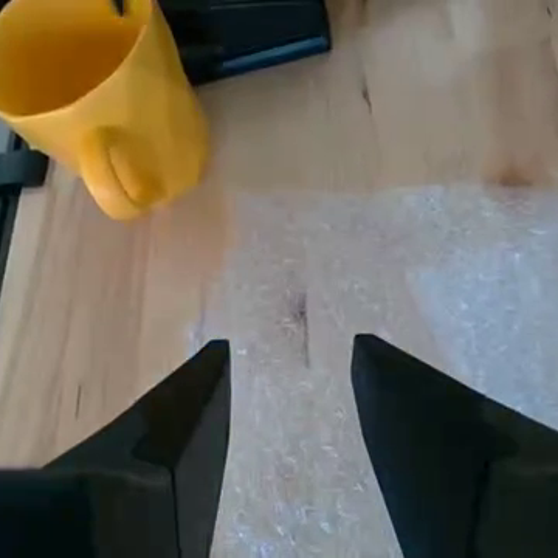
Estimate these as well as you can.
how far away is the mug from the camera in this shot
Maybe 10.6 inches.

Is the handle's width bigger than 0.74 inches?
Yes.

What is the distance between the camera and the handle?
9.1 inches or so.

